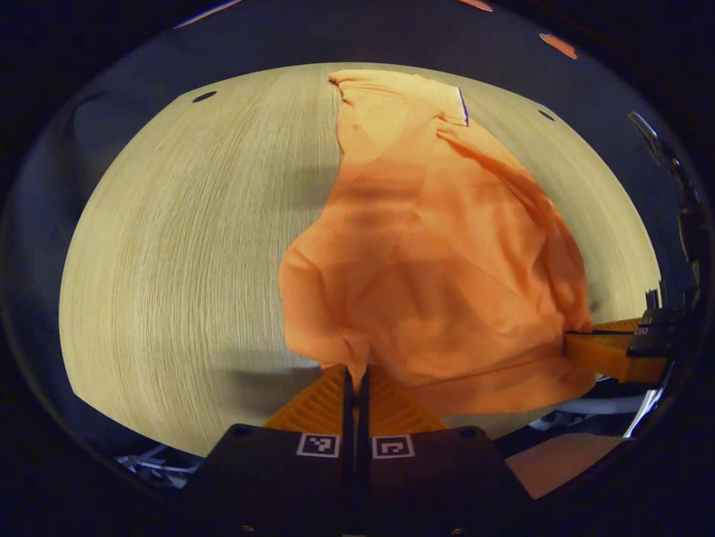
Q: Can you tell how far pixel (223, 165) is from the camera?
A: 0.202 meters.
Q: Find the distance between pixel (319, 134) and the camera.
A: 0.227 meters.
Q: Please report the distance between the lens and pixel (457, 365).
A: 0.136 meters.
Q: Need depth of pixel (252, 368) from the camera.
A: 0.136 meters.
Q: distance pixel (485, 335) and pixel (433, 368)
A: 0.045 meters.
